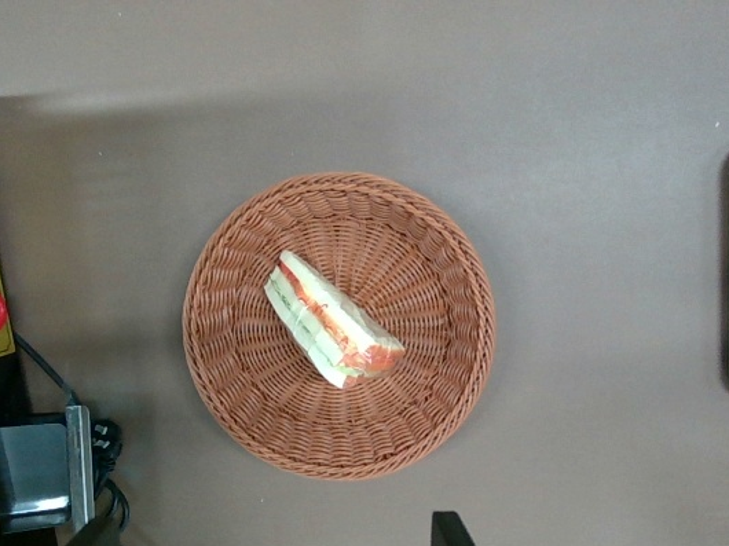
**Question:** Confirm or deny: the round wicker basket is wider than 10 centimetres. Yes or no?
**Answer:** yes

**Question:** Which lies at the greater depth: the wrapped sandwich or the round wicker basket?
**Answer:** the round wicker basket

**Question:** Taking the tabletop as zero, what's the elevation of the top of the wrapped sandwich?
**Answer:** 12.9 centimetres

